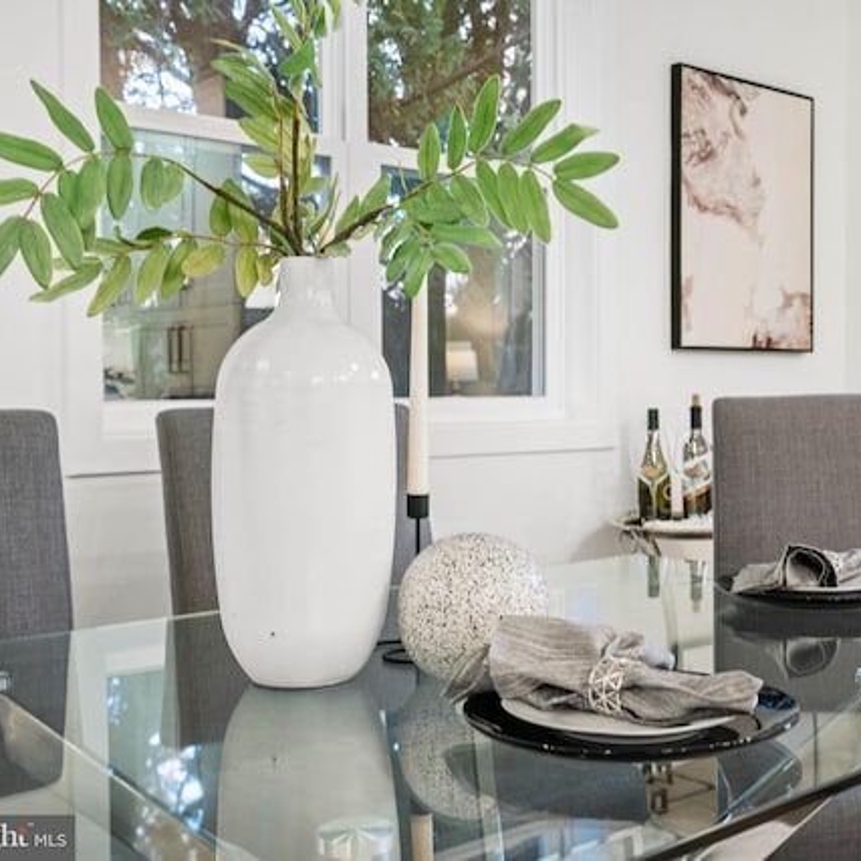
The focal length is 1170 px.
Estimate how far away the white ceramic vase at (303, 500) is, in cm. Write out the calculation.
Edge pixels: (303, 257), (303, 689)
Actual span ≈ 38.6 cm
Apparent span = 689 - 257 = 432 px
Depth = focal length * actual span / apparent span = 1170 * 38.6 / 432 = 104.5 cm
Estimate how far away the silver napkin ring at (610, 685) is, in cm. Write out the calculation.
Edge pixels: (613, 656), (605, 715)
Actual span ≈ 4.4 cm
Apparent span = sqrt((613 - 605)^2 + (715 - 656)^2) = 60 px
Depth = focal length * actual span / apparent span = 1170 * 4.4 / 60 = 85.8 cm
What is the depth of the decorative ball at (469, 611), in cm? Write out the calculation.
Edge pixels: (402, 646), (531, 555)
Actual span ≈ 14.4 cm
Apparent span = sqrt((531 - 402)^2 + (646 - 555)^2) = 158 px
Depth = focal length * actual span / apparent span = 1170 * 14.4 / 158 = 106.6 cm
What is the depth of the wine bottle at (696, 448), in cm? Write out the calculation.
Edge pixels: (697, 394), (696, 516)
Actual span ≈ 31.4 cm
Apparent span = sqrt((697 - 696)^2 + (516 - 394)^2) = 122 px
Depth = focal length * actual span / apparent span = 1170 * 31.4 / 122 = 301.1 cm
